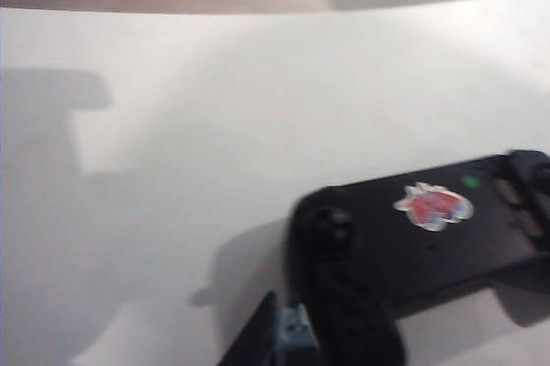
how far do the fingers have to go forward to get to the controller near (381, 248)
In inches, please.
About 5.2 in, forward only.
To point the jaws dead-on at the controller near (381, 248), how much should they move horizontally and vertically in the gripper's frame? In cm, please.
You'd move 4.2 cm to the right and 10.8 cm down.
